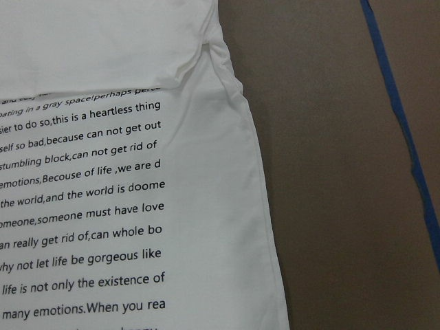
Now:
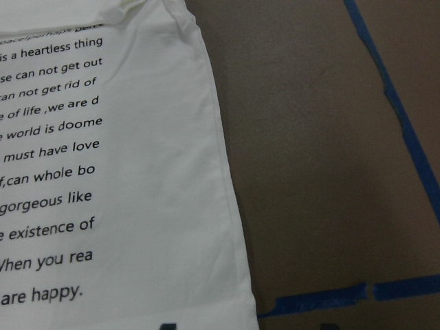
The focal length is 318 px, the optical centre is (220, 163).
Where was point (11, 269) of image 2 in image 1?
[103, 311]
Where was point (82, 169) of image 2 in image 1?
[151, 228]
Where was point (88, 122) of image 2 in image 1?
[153, 184]
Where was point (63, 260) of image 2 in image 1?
[143, 307]
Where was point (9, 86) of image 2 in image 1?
[82, 145]
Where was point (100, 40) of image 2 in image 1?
[158, 104]
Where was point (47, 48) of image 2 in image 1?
[112, 110]
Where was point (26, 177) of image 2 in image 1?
[106, 233]
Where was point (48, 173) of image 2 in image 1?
[124, 230]
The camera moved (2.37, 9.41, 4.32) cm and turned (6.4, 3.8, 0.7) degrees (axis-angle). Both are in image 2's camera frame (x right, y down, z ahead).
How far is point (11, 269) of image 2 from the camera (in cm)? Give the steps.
Same point in image 1: (103, 311)
Lens distortion: small
Corrected for the turn = (103, 311) rotated by (-6.4, -3.8, -0.7) degrees = (72, 364)
Disparity in y = 364 - 269 = 95 px
Pixels from centre = 364 - 163 = 201 px
Depth = (focal length * move down - pixels from centre * move ahead) / disparity = (318 * 9.41 - 201 * 4.32) / 95 = (2992.38 - 868.32) / 95 = 2124.06 / 95 = 22.4 cm
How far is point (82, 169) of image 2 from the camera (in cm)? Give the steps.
Same point in image 1: (151, 228)
Lens distortion: small
Corrected for the turn = (151, 228) rotated by (-6.4, -3.8, -0.7) degrees = (127, 269)
Disparity in y = 269 - 169 = 100 px
Pixels from centre = 269 - 163 = 106 px
Depth = (focal length * move down - pixels from centre * move ahead) / disparity = (318 * 9.41 - 106 * 4.32) / 100 = (2992.38 - 457.92) / 100 = 2534.46 / 100 = 25.3 cm
